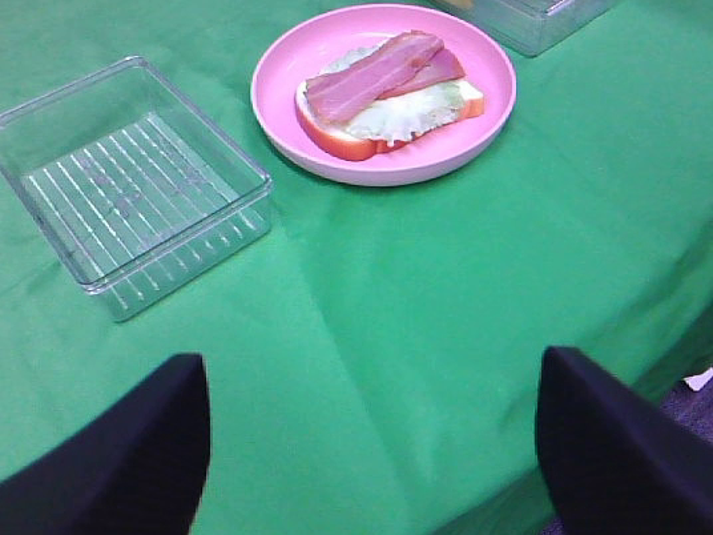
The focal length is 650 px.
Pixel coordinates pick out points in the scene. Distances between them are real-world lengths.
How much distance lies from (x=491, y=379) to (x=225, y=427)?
0.156 m

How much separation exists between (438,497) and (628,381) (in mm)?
155

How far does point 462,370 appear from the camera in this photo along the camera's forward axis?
39.6 centimetres

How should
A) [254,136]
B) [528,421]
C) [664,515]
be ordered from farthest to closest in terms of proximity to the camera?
[254,136]
[528,421]
[664,515]

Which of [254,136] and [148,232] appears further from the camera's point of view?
[254,136]

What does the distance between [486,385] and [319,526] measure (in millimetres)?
121

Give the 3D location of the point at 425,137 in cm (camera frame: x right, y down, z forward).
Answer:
(5.3, -10.1, 50.5)

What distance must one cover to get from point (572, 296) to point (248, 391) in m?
0.212

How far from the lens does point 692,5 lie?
1.995 ft

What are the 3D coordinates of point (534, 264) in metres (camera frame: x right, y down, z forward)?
(0.119, -0.002, 0.440)

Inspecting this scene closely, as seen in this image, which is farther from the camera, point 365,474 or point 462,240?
point 462,240

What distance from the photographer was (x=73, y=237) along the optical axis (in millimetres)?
469

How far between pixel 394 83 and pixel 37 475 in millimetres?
465

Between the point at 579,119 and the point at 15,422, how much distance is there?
1.469 ft

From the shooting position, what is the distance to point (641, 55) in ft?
1.859

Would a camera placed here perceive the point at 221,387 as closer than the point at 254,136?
Yes

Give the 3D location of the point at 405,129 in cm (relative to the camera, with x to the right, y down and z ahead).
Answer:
(3.7, -10.4, 49.0)

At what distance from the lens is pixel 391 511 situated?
0.351 metres

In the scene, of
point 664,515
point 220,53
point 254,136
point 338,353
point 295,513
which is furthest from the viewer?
point 220,53

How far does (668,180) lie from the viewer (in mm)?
479

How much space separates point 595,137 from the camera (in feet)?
1.667

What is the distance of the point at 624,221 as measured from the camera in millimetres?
458

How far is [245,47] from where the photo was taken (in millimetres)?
599
